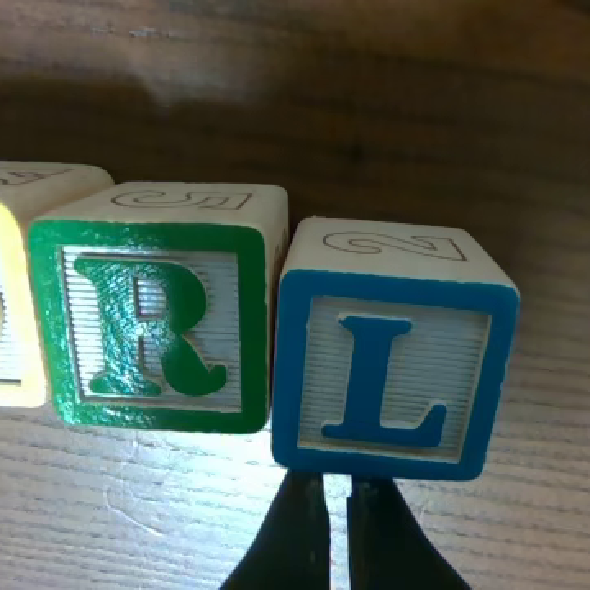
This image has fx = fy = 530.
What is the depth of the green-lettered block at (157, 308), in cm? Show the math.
Real span: about 3.0 cm
Endpoints: (38, 308), (271, 308)
Apparent span = 271 - 38 = 233 px
Distance from the camera = focal length * real span / apparent span = 530 * 3.0 / 233 = 6.8 cm
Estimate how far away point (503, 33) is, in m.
0.083
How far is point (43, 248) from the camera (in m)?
0.065
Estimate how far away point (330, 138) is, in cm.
8.9
